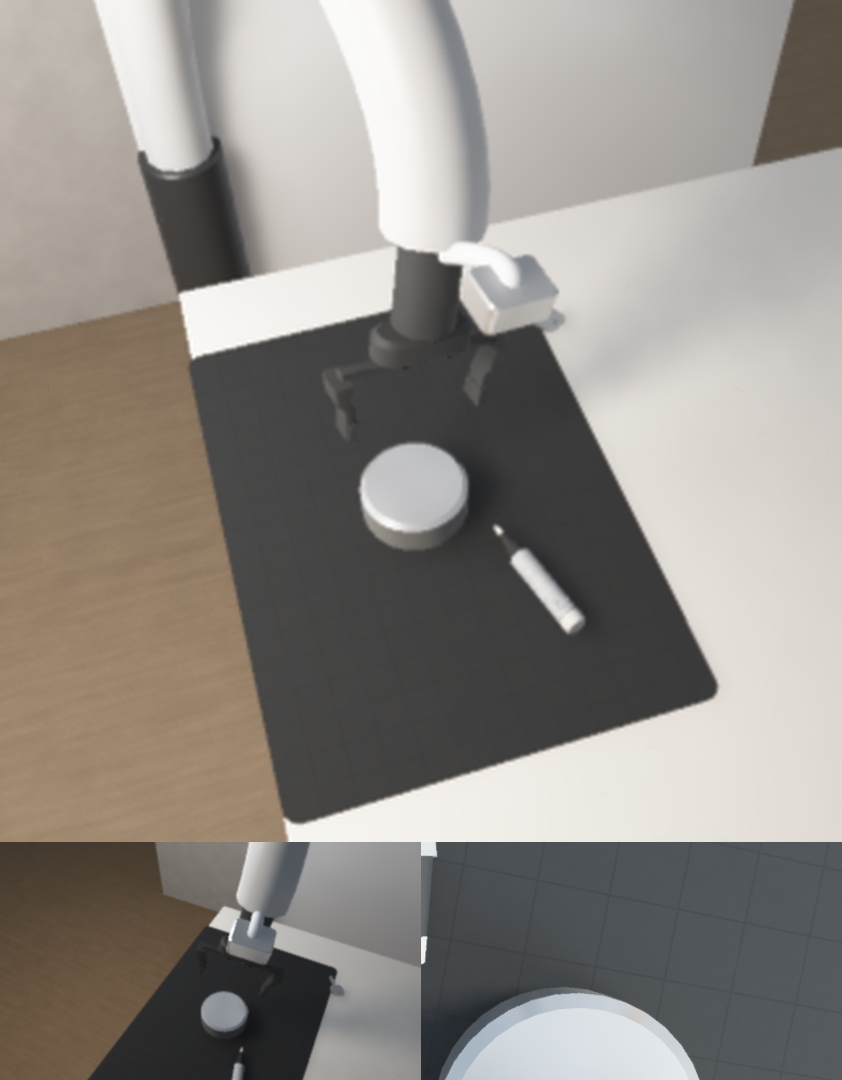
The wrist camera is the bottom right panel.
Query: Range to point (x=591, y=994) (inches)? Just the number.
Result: 9.3
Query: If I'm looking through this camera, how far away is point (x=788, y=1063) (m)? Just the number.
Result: 0.288
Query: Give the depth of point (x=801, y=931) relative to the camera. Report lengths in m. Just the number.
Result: 0.287
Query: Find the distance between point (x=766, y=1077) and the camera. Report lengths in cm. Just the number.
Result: 28.6
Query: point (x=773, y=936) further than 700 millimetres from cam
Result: No
